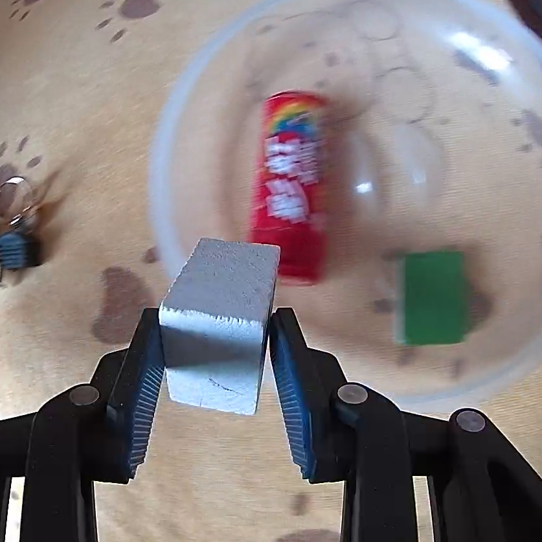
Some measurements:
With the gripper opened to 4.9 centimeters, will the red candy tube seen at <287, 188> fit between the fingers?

yes

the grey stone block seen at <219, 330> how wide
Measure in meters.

0.030 meters

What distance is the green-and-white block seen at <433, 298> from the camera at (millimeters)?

146 millimeters

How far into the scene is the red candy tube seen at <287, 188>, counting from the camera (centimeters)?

17.1 centimeters

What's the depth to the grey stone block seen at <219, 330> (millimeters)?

105 millimeters

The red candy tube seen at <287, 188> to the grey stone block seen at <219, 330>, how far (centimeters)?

8.4 centimeters

